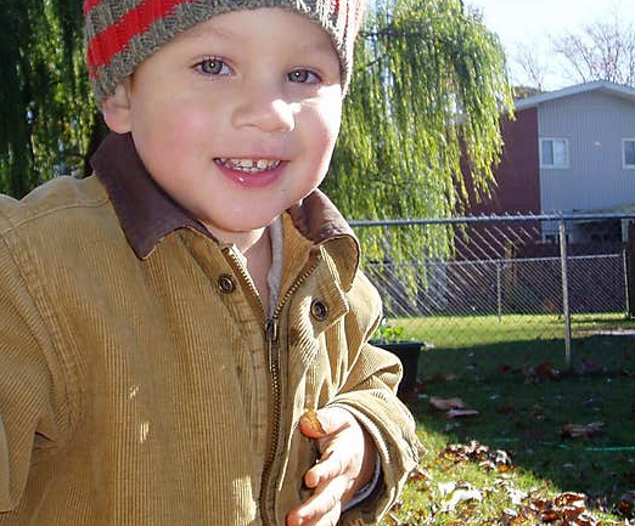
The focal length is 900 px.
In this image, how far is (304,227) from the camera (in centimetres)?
169

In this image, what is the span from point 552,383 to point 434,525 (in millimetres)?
5006

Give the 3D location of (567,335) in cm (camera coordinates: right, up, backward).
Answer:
(267, -78, -976)

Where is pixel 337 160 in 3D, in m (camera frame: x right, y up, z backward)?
(0.27, 1.39, -12.28)

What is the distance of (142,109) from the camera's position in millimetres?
1517

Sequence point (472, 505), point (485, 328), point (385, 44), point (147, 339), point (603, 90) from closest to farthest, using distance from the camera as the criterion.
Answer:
point (147, 339) < point (472, 505) < point (385, 44) < point (485, 328) < point (603, 90)

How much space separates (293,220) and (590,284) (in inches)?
824

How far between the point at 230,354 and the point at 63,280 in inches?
11.9

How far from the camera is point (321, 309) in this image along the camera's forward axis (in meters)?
1.59

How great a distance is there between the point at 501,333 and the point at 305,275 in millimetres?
13527

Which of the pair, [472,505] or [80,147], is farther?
[80,147]

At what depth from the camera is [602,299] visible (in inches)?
846

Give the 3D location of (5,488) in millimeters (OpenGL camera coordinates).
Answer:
(-420, -305, -1185)

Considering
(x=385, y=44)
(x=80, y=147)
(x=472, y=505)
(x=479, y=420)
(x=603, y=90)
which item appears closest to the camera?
(x=472, y=505)

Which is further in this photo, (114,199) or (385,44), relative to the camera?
(385,44)

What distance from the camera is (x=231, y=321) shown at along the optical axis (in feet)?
4.81

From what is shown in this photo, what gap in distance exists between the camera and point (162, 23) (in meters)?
1.49

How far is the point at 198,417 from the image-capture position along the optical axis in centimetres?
138

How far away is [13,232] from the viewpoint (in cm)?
128

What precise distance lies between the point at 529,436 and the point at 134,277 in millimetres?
5628

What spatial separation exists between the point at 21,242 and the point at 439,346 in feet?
39.5

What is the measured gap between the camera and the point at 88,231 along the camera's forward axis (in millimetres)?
1389

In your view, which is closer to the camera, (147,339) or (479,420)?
(147,339)
